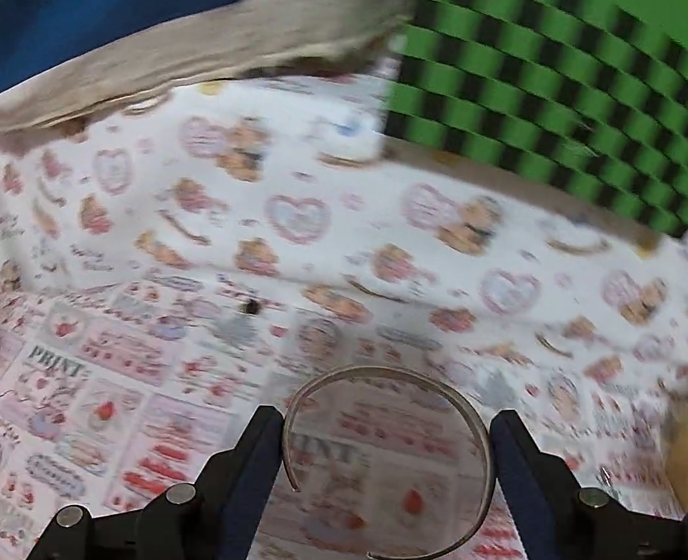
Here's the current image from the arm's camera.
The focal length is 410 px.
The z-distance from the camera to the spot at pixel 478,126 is 6.3 inches.
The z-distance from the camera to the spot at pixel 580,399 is 9.7 inches.
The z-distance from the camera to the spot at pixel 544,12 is 4.7 inches.
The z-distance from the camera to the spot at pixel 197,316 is 10.2 inches.
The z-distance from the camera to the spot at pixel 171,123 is 8.2 inches.
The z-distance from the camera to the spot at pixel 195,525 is 2.5 inches.
